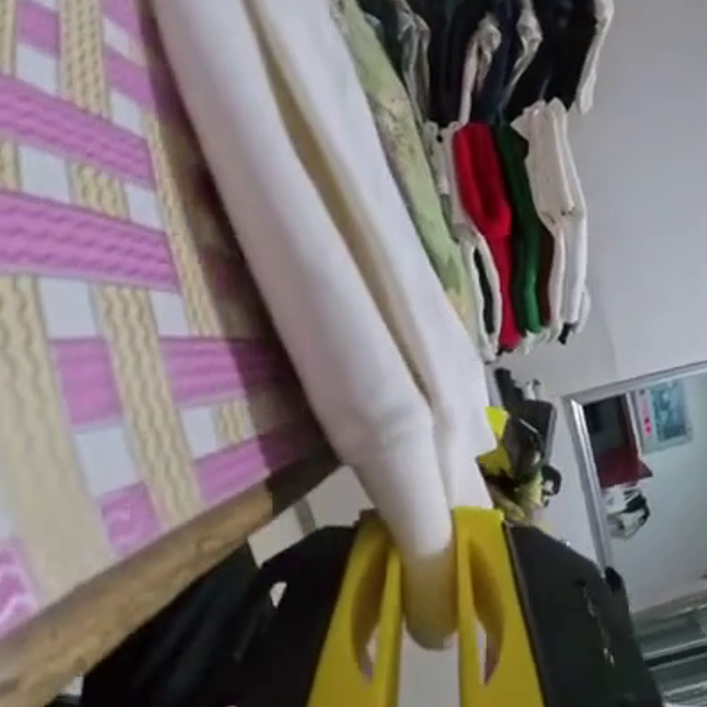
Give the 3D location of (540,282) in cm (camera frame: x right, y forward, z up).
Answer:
(33.2, 88.6, 14.2)

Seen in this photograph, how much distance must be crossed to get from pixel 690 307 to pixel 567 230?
58.57 inches

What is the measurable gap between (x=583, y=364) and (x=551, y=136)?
137.4cm

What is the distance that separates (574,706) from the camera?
0.057m

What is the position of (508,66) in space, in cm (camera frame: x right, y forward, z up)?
(29.3, 99.5, 63.8)

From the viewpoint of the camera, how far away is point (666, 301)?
6.078 feet

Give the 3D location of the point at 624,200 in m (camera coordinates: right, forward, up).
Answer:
(1.082, 1.919, 0.709)

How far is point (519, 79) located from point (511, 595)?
1231 mm

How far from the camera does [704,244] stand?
180.9 centimetres

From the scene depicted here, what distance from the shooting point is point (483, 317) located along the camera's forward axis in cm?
97.6

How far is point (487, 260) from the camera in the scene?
830 millimetres

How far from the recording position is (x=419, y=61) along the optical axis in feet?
3.149

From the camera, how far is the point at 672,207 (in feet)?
6.089

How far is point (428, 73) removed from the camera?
994 millimetres

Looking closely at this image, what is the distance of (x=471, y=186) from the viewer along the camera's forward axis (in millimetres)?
792
